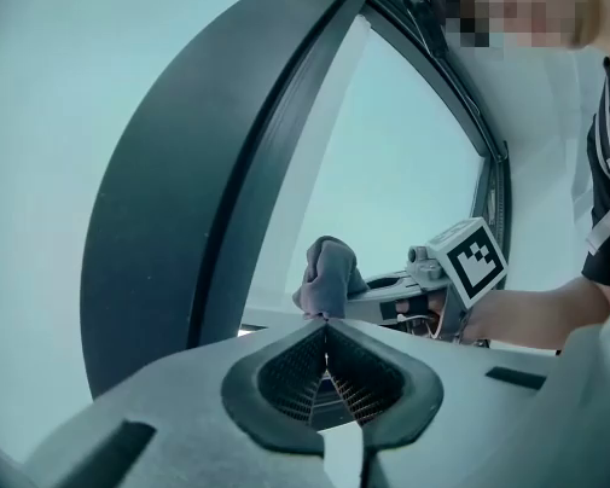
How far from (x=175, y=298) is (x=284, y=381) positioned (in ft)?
0.249

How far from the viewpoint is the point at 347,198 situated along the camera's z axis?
364 millimetres

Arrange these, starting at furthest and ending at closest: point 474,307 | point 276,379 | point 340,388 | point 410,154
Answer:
point 410,154
point 474,307
point 340,388
point 276,379

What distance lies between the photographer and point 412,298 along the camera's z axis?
0.156 meters

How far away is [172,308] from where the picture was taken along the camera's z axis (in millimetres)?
95

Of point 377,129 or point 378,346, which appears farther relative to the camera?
point 377,129

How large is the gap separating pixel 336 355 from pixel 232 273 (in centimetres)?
9.1

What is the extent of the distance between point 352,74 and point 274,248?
1.332ft

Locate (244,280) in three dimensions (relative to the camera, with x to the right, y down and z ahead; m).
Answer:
(-0.047, 0.029, 0.140)

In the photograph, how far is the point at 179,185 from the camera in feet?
0.300

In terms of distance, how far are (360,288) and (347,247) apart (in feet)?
0.161

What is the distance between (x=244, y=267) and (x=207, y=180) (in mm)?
69

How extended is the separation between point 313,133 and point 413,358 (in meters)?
0.353

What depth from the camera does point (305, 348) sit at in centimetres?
8.7

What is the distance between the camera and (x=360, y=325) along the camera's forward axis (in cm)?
9.6

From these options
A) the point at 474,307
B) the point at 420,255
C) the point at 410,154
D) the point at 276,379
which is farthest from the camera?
the point at 410,154

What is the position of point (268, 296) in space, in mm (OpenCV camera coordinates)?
(-70, 102, 347)

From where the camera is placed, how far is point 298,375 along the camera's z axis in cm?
8.3

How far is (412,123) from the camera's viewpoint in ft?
1.244

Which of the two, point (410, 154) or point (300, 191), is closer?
point (300, 191)

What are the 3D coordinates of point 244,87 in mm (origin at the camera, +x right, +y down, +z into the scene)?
(-44, -106, 98)

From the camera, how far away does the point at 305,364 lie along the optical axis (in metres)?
0.087

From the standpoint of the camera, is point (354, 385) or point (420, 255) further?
point (420, 255)
